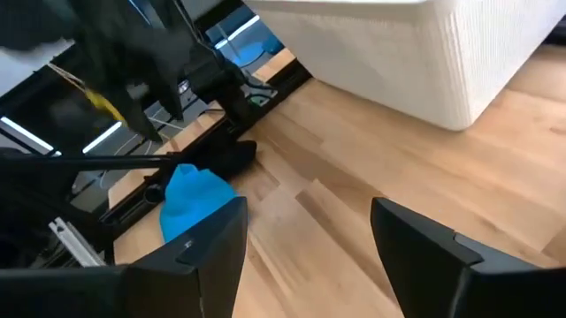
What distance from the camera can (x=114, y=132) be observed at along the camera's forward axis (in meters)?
3.513

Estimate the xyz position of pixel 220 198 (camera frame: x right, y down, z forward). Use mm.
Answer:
(-110, 62, 472)

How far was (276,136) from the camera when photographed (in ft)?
1.824

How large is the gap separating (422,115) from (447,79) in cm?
11.0

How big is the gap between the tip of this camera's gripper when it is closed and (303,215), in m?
0.310

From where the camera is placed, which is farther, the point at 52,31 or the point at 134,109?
the point at 134,109

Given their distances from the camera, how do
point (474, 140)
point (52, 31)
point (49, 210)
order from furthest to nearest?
1. point (49, 210)
2. point (474, 140)
3. point (52, 31)

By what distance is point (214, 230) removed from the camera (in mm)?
76

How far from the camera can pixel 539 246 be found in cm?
26.9

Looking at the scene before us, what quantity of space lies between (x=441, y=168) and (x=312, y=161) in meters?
0.189

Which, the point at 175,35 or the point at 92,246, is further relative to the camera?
the point at 92,246

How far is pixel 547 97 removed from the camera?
14.00 inches

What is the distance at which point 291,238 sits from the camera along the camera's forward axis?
399 millimetres

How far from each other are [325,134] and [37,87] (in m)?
3.727

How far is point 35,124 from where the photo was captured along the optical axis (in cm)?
310.8

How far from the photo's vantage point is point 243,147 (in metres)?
0.527

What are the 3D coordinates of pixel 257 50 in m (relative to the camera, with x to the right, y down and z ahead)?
(-0.322, -1.182, 3.093)

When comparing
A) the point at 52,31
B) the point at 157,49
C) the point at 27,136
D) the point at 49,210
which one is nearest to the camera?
the point at 52,31

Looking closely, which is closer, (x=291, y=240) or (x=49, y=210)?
(x=291, y=240)

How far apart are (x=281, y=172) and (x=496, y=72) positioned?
323mm

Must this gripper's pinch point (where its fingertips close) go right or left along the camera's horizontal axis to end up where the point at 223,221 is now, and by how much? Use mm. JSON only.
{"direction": "left", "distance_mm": 29}

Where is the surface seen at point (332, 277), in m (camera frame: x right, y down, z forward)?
(0.052, 0.138, 0.339)

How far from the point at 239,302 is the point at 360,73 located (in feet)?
1.174

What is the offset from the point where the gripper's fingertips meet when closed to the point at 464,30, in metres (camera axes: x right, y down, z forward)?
(0.145, -0.133, 0.142)

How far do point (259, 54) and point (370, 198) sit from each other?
2.924 m

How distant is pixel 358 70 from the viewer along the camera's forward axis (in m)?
0.410

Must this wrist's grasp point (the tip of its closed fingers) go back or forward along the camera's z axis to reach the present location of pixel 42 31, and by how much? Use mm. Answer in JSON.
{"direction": "forward", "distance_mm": 102}
